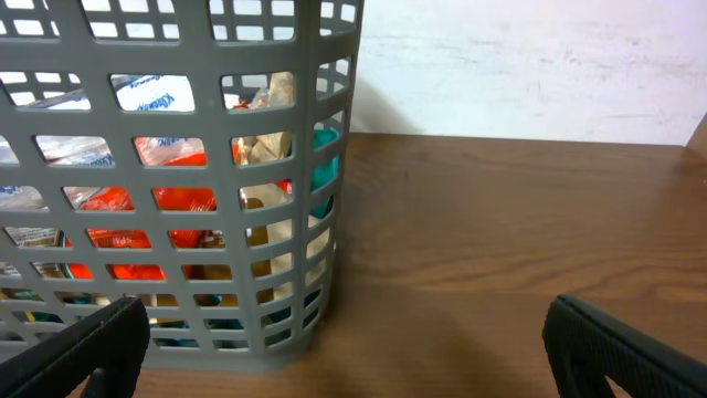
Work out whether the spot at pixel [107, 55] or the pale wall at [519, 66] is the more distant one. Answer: The pale wall at [519, 66], by depth.
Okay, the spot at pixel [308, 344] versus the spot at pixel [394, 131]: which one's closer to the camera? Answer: The spot at pixel [308, 344] is the nearer one.
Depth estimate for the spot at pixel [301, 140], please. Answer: It's about 6 inches away.
